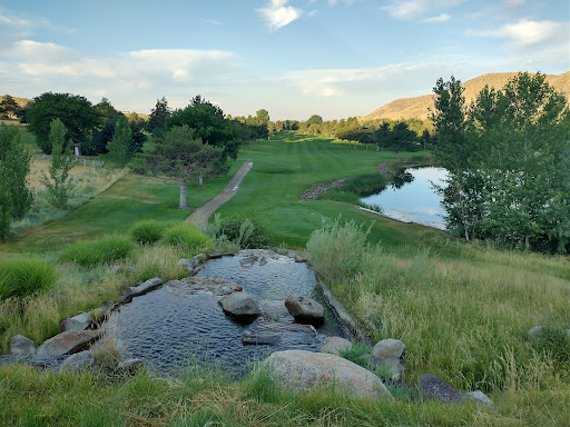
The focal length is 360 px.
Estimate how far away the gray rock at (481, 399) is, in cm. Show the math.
Opposite edges: (468, 392), (493, 405)
Real size: about 33.3 cm
Size in pixels = sqrt((493 - 468)^2 + (405 - 392)^2) = 28 px
Depth = focal length * real size / size in pixels = 360 * 33.3 / 28 = 428.1 cm
